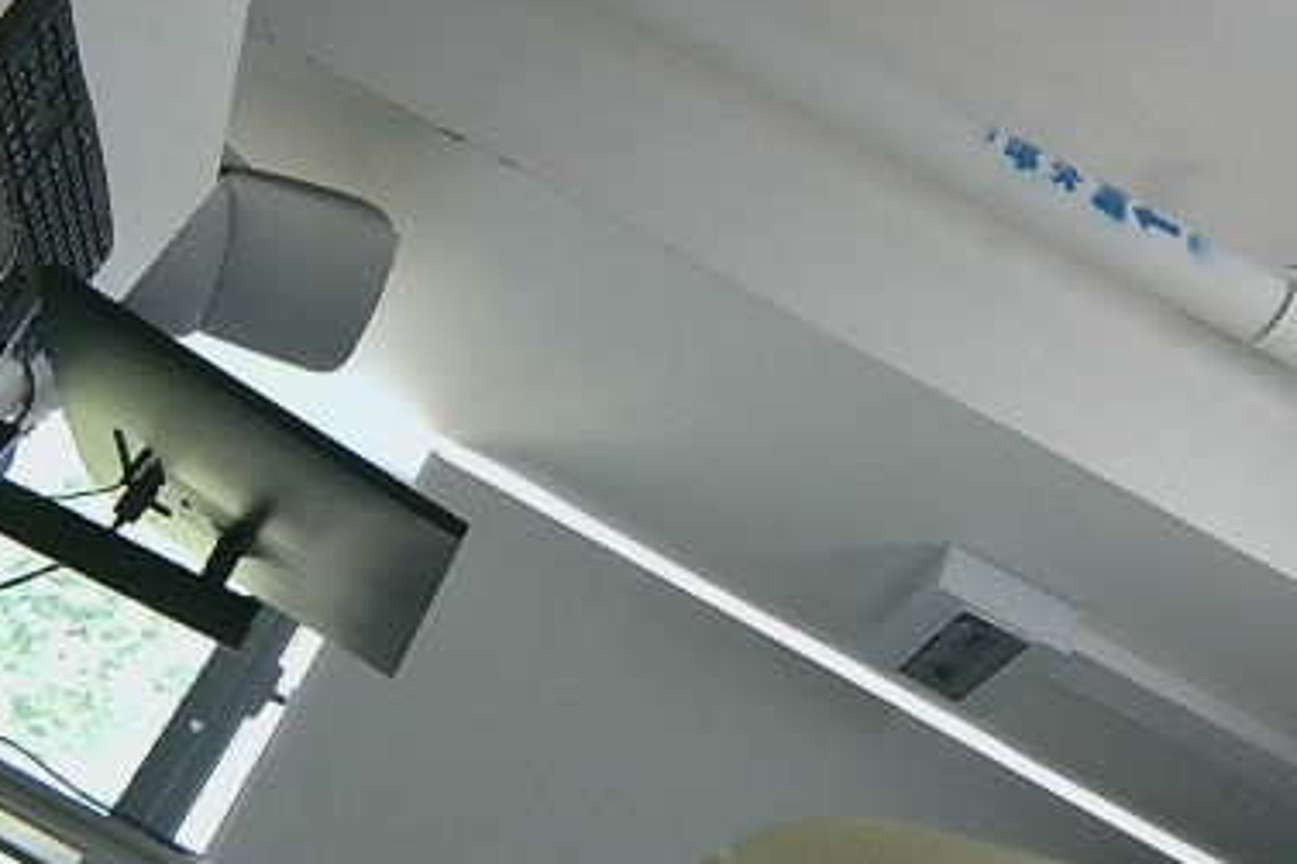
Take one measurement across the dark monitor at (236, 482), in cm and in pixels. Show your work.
Physical size ≈ 31.2 cm
Edges: (54, 369), (428, 601)
Size in the image = √((428 - 54)² + (601 - 369)²) = 440 px
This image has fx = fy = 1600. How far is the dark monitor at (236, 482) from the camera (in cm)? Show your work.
Distance = focal length × physical size / size in the image = 1600 × 31.2 / 440 = 113.5 cm
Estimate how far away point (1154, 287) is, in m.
2.482
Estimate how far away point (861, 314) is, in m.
2.407
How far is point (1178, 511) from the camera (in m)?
2.365
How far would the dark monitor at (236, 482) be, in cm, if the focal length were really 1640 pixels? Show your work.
Distance = focal length × physical size / size in the image = 1640 × 31.2 / 440 = 116.3 cm
